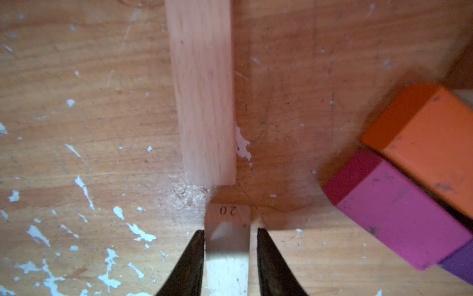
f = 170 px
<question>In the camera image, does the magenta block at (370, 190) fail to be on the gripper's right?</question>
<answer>no</answer>
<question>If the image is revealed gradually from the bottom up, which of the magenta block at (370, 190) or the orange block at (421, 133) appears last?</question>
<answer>the orange block</answer>
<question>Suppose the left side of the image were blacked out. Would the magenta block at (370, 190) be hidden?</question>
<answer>no</answer>
